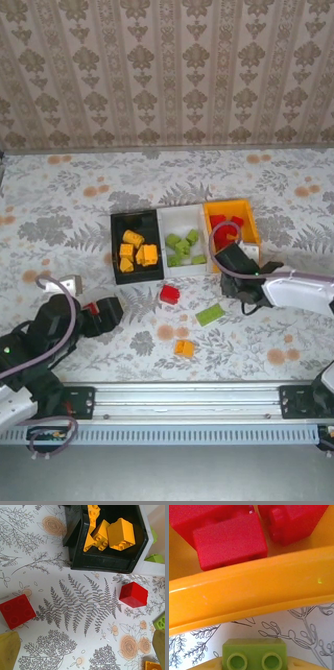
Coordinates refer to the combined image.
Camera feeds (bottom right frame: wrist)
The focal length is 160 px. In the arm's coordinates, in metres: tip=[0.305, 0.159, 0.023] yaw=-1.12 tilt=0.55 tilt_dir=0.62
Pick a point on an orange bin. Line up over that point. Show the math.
Orange bin: pixel (243, 595)
Going straight down, the gripper lands at: (254, 664)
Error right in the image ~ 0.000 m
Error up in the image ~ 0.036 m
Image right, in the arm's axes = (cos(yaw), sin(yaw)) = (cos(-1.12), sin(-1.12)) = (0.436, -0.900)
Image up, in the arm's axes = (-sin(yaw), cos(yaw)) = (0.900, 0.436)
Move = error right * image right + error up * image up = 0.000 * (0.436, -0.900) + 0.036 * (0.900, 0.436) = (0.032, 0.016) m
Goal = tip + move = (0.305, 0.159) + (0.032, 0.016) = (0.337, 0.175) m
Distance to move = sqrt(0.032**2 + 0.016**2) = 0.036 m
Lined up before the move (within 0.02 m)? 0.036 >= 0.02, so no
